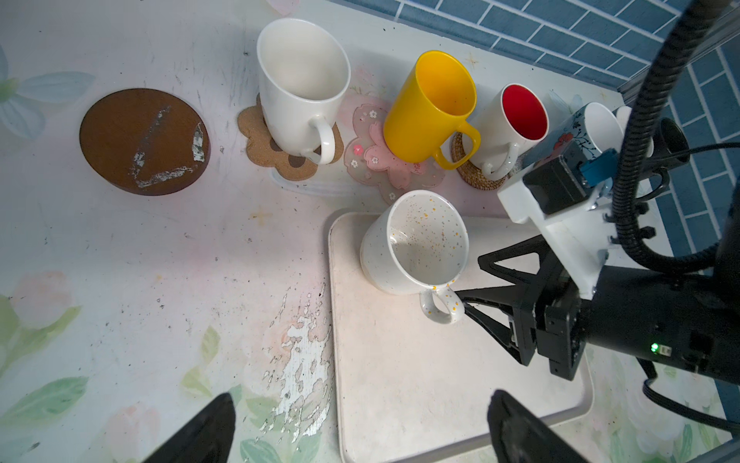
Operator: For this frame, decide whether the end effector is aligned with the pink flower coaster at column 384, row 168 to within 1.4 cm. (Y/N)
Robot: N
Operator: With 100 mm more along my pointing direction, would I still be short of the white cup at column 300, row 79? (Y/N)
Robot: Y
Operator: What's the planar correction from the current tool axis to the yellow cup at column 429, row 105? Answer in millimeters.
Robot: Right 73 mm, up 88 mm
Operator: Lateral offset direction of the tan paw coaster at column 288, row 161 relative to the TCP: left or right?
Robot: Left
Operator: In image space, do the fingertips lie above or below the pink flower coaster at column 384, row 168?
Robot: Below
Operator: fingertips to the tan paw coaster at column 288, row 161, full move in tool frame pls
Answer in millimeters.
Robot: Left 89 mm, up 31 mm, forward 256 mm
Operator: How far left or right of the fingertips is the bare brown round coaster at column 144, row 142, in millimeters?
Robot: Left 220 mm
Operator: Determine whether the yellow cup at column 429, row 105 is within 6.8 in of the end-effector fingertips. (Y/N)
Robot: N
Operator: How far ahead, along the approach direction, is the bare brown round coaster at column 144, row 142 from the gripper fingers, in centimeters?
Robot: 21.6 cm
